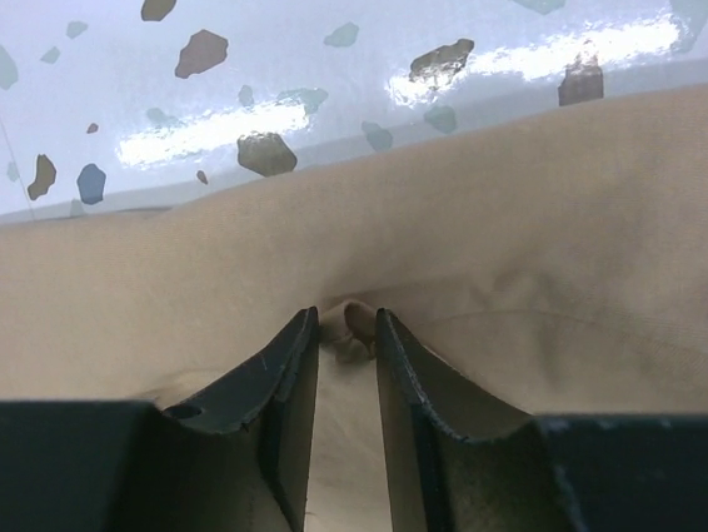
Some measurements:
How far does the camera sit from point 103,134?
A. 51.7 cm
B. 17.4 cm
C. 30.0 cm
B

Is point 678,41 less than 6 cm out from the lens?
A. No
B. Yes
A

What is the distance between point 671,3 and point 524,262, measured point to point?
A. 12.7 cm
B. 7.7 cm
B

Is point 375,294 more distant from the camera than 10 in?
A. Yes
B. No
B

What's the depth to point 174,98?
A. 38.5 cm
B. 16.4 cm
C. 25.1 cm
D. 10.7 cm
B

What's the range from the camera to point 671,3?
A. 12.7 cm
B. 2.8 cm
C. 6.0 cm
A

